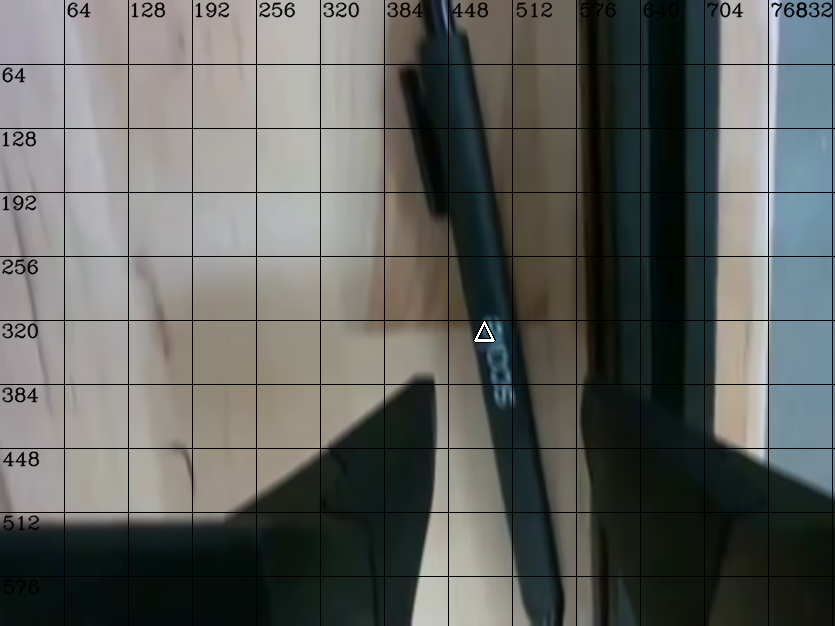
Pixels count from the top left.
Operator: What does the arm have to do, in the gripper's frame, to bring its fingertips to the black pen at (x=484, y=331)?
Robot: Left by 0.007 m, up by 0.012 m, forward by 0.010 m.
